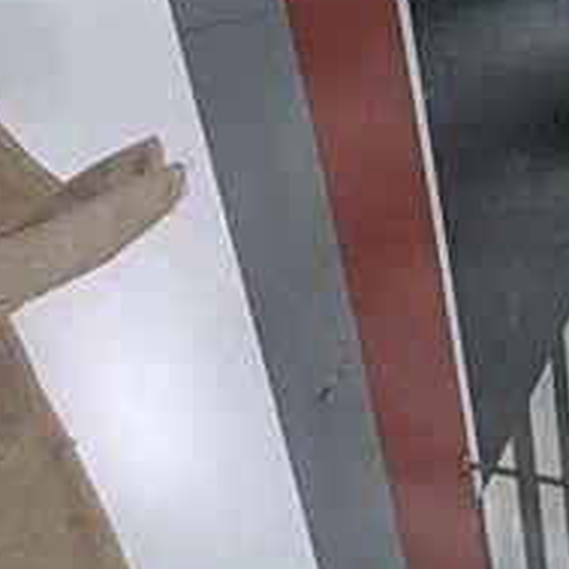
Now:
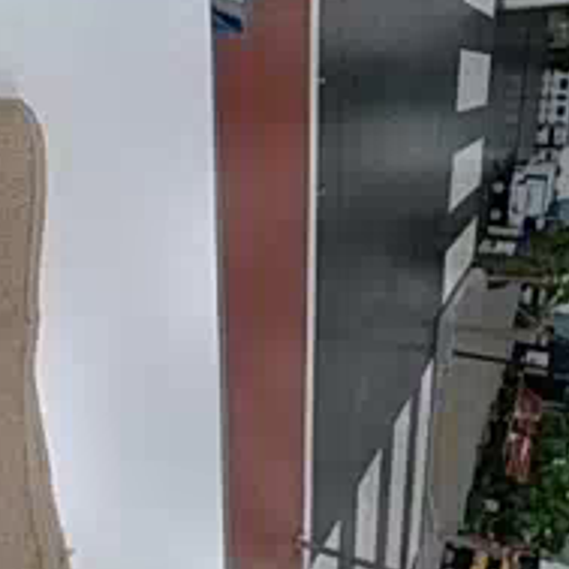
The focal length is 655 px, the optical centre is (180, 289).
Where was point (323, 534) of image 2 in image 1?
[494, 453]
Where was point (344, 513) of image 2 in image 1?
[516, 429]
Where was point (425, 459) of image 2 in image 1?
out of view
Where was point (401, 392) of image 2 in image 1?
[567, 295]
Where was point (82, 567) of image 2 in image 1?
[93, 460]
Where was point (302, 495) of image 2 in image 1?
[462, 416]
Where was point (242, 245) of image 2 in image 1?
[344, 165]
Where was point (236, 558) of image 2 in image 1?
[395, 486]
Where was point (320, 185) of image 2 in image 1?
[426, 85]
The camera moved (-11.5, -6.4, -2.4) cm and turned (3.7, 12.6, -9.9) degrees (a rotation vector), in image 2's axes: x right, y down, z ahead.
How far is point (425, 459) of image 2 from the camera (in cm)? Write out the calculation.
In image 1: out of view, so can't triangulate
Estimated depth ≈ 631.3 cm
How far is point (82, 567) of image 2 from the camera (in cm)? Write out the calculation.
In image 1: (93, 460)
Lens distortion: small
Without the rotation = (93, 460) rotated by (-3.7, -12.6, 9.9) degrees = (-98, 486)
Parallax in x = -98 − 82 = -180 px
Pixels from centre = -98 − 180 = -278 px
Depth = (focal length × move right − pixels from centre × move ahead) / parallax = (655 × (-11.5) − (-278) × (-2.4)) / (-180) = (-7532.5 − 667.2) / (-180) = -8199.7 / (-180) = 45.6 cm
